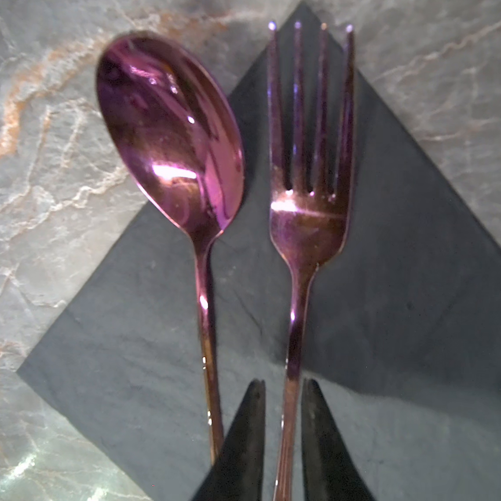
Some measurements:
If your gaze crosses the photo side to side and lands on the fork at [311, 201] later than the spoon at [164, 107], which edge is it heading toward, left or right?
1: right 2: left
1
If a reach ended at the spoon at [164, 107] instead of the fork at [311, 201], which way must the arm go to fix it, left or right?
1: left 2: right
2
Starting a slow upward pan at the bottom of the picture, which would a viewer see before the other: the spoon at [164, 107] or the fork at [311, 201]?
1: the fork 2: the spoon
1
